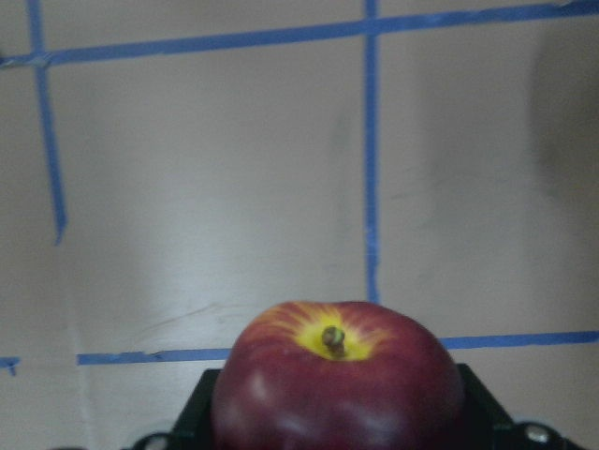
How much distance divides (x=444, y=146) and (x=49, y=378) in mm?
372

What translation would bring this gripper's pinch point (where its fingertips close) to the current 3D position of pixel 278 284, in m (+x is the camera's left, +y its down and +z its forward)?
(0.030, -0.011, 0.180)

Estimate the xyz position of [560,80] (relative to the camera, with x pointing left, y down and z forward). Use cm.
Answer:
(-17.9, -10.0, 30.0)

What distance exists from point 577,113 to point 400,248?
0.155m

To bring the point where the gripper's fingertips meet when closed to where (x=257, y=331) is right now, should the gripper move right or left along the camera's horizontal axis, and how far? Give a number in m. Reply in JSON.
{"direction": "left", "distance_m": 0.025}

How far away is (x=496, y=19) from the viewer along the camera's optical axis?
11.59 inches

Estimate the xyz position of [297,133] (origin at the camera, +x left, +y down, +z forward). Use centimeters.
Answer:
(0.3, -6.6, 31.6)

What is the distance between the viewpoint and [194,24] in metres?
0.306

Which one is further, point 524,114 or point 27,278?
point 27,278

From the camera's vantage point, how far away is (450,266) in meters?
0.330

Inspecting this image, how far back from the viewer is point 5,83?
32.1 cm

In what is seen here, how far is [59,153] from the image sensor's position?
32.9cm

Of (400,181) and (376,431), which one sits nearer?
(376,431)

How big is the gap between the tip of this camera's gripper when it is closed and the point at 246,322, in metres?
0.197

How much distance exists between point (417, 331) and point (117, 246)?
0.276 m

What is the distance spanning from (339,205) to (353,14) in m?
0.133

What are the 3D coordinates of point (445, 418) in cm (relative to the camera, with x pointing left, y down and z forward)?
(-3.9, 5.2, 11.8)

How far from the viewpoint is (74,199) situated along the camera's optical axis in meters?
0.336

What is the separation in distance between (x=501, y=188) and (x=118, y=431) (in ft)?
1.216

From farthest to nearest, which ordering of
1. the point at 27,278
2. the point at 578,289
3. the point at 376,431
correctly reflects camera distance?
the point at 27,278 → the point at 578,289 → the point at 376,431

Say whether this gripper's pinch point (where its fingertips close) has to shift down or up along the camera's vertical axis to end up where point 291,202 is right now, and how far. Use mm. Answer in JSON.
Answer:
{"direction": "up", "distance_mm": 74}

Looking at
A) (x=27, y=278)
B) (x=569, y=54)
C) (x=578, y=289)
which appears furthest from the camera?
(x=27, y=278)

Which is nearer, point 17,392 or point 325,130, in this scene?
point 325,130

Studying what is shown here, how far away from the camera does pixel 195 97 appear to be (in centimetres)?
31.5

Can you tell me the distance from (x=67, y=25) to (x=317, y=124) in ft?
0.632

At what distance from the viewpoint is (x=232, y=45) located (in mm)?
307

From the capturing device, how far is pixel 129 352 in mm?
359
